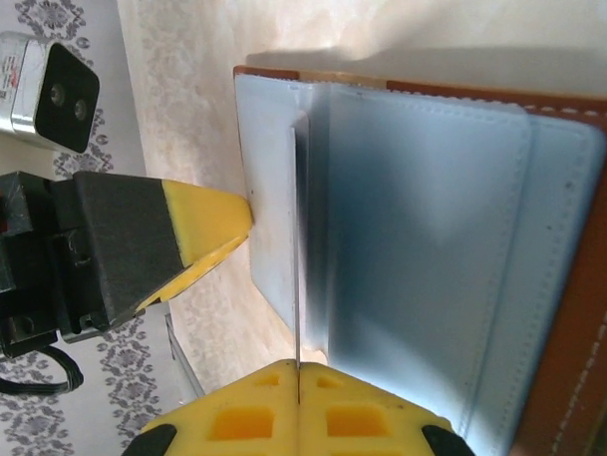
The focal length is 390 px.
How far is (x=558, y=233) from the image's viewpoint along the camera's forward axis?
62 mm

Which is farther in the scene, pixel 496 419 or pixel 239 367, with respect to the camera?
pixel 239 367

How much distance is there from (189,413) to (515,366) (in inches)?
2.38

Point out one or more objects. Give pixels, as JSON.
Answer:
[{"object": "credit card", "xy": [296, 249]}]

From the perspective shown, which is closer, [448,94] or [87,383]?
[448,94]

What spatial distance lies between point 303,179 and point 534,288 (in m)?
0.07

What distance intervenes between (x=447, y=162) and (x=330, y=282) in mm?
62

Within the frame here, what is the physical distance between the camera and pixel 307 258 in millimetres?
128

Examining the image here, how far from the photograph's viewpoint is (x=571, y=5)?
0.208 ft

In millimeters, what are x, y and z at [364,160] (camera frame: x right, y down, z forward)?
(16, -17, 101)

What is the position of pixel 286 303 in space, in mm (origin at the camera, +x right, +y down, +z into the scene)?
(-7, 30, 157)

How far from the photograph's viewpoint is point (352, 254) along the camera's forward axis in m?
0.11

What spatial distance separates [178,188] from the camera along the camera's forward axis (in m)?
0.16

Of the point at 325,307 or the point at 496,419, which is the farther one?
the point at 325,307

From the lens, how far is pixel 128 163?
53.4 cm

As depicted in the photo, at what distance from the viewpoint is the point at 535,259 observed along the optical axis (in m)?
0.07

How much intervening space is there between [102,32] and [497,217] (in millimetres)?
567

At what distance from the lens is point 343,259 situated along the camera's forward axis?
118mm
